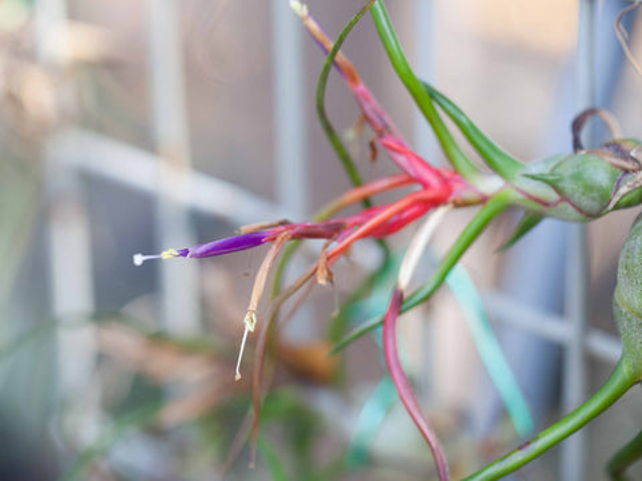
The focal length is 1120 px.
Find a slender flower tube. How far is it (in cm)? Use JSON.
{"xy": [210, 247], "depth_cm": 28.5}
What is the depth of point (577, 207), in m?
0.291
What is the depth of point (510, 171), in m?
0.306
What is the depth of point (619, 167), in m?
0.285
